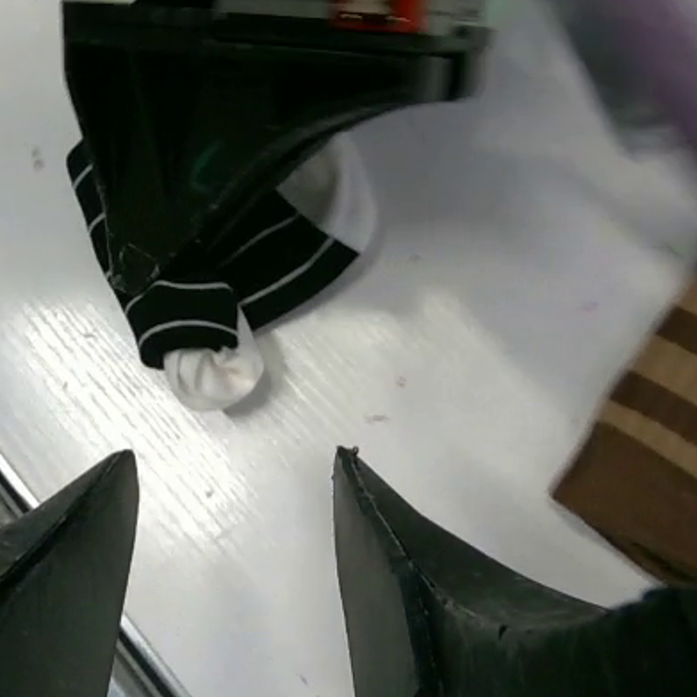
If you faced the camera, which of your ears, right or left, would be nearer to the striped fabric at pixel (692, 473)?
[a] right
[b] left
b
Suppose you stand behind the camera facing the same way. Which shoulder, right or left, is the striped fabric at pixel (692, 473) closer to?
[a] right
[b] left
a
